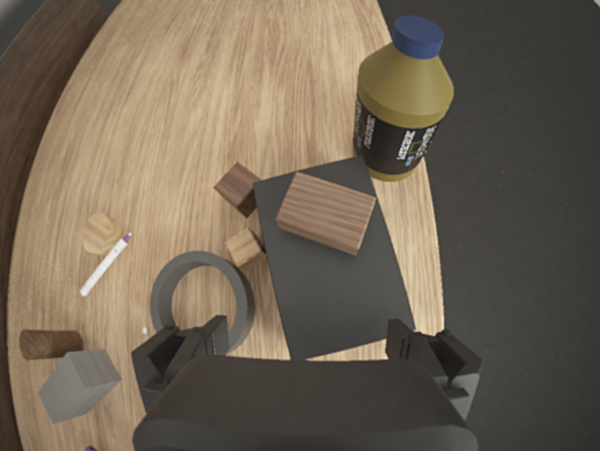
closest to fingertips? the roll of tape at (182,269) / the pen at (105,264)
the roll of tape

The bottle at (401,99): offset from the fingertips, in the hand frame (cm)?
5.8 cm right; 13.7 cm up; 2.2 cm forward

Please state the horizontal and vertical adjustment that aligns the gripper's axis with the cylinder at (101,234). In cm, please.
22.2 cm left; 4.8 cm up

Camera distance of the block at (245,249) (cm)?
approx. 22.8 cm

aim check on the block at (325,212), tolerance 3 cm
no

Compute the x-y correction (tool frame, no approach) needed to point the gripper at the spot at (78,255). In cm, please.
28.5 cm left; 2.1 cm up

